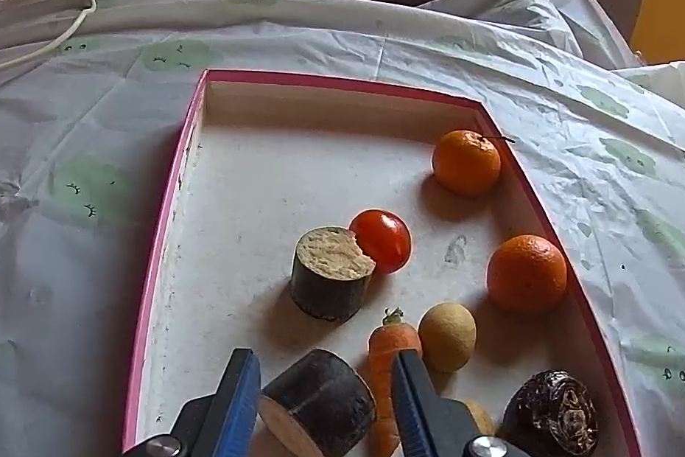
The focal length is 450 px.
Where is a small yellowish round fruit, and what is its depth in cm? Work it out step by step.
Location: (446, 329)
Opposite edges: (442, 302), (455, 371)
Size in the image = sqrt((455 - 442)**2 + (371 - 302)**2) = 70 px
Actual size ~ 2.9 cm
Distance = focal length * actual size / size in the image = 450 * 2.9 / 70 = 18.6 cm
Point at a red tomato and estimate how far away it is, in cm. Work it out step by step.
Location: (381, 233)
Opposite edges: (366, 211), (402, 266)
Size in the image = sqrt((402 - 366)**2 + (266 - 211)**2) = 66 px
Actual size ~ 3.0 cm
Distance = focal length * actual size / size in the image = 450 * 3.0 / 66 = 20.5 cm
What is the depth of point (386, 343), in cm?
16.9
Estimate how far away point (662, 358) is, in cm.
20.3
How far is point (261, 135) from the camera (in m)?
0.269
